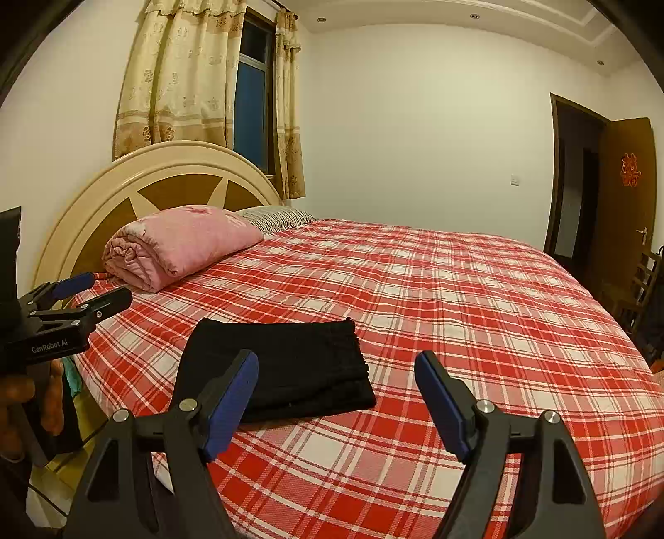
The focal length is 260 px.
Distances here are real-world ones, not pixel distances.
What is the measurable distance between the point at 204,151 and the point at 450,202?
2165mm

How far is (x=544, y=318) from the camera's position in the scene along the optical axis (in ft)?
1.578

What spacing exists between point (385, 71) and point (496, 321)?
2.642 meters

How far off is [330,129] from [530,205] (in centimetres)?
221.5

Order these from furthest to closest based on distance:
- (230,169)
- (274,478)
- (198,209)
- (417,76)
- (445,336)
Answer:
(417,76) → (230,169) → (198,209) → (445,336) → (274,478)

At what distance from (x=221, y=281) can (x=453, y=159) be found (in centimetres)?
232.8

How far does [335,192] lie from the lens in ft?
8.469

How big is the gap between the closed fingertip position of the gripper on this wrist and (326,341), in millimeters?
322

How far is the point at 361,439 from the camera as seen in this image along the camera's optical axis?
267 mm

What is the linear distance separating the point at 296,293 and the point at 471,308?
1.440ft

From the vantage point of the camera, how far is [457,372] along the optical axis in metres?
0.361

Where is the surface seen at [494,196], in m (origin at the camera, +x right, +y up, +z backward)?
(1.579, 0.869, -2.024)

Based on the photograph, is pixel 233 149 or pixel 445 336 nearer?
pixel 445 336

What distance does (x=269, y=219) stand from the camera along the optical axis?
140.9cm

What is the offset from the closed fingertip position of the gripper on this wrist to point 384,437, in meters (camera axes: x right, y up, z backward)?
(0.062, -0.151, -0.140)

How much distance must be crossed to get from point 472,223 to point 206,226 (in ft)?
7.633

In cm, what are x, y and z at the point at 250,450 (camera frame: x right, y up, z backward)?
(-10.0, -19.9, -24.8)

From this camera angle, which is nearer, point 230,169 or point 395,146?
point 230,169

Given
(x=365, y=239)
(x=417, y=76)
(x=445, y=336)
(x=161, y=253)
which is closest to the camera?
(x=445, y=336)

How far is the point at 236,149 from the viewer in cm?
161.1

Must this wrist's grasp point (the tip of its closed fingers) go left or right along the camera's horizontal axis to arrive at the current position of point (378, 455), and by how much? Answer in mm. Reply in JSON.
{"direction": "right", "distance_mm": 50}

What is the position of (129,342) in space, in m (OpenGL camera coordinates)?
(-0.445, -0.125, -0.412)

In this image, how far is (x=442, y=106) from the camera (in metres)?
1.849

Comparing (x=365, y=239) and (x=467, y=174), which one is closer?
(x=365, y=239)

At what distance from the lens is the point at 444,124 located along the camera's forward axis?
6.319ft

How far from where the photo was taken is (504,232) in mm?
2109

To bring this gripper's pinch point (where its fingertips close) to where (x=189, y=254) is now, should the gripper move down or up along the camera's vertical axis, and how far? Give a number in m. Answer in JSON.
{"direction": "up", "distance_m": 0.140}
